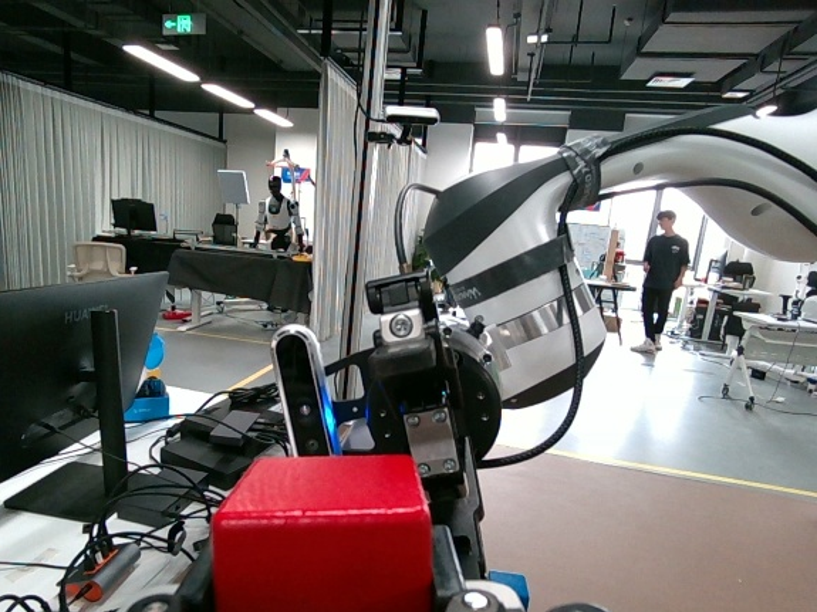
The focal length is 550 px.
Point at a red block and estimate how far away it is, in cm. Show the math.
Location: (323, 538)
Edges: (213, 568), (431, 568)
Apparent size = 431 - 213 = 218 px
Actual size: about 5.0 cm
Depth = focal length * actual size / apparent size = 550 * 5.0 / 218 = 12.6 cm
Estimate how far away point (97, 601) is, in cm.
71.1
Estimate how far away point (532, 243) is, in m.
0.387
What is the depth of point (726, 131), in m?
0.373
